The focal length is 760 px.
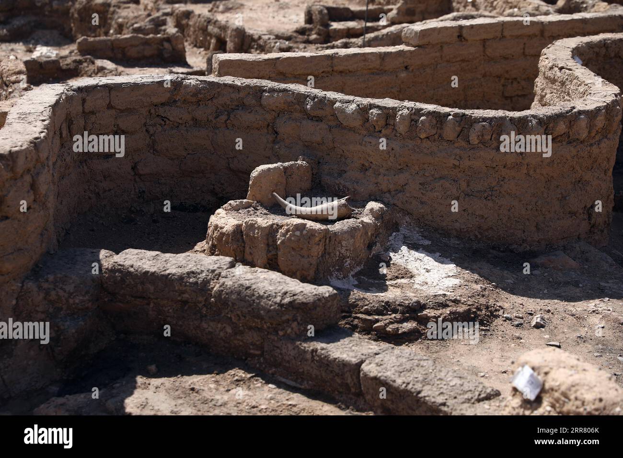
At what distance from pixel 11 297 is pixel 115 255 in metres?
0.84

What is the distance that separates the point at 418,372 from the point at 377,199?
2514 mm

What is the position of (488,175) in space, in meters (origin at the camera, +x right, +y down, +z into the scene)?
(1.64, -0.49, 7.04)

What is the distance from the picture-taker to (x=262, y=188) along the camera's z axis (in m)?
6.91

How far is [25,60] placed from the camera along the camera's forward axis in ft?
43.0

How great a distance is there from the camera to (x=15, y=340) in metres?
5.62

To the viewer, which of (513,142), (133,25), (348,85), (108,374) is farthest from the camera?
(133,25)

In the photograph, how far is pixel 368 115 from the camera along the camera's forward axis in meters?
7.18

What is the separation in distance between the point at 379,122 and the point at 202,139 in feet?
6.16

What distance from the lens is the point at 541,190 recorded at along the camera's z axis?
7.16 m

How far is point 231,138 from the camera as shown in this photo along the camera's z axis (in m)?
7.72

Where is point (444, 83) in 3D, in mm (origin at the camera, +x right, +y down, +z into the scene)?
(1770, -1949, 10156)

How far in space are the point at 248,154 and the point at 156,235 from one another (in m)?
1.23

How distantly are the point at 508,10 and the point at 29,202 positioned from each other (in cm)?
1016

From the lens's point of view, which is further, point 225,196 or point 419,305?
point 225,196

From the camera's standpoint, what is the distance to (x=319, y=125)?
7414 millimetres

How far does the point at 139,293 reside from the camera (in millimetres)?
5879

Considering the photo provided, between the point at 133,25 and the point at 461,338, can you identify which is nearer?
the point at 461,338

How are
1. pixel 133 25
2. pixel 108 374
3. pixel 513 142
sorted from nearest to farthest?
pixel 108 374 < pixel 513 142 < pixel 133 25

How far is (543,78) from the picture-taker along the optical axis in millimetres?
8781

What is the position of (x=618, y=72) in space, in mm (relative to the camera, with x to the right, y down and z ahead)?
(3996, -2034, 9883)

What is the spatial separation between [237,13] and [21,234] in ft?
39.9

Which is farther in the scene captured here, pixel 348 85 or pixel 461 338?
pixel 348 85
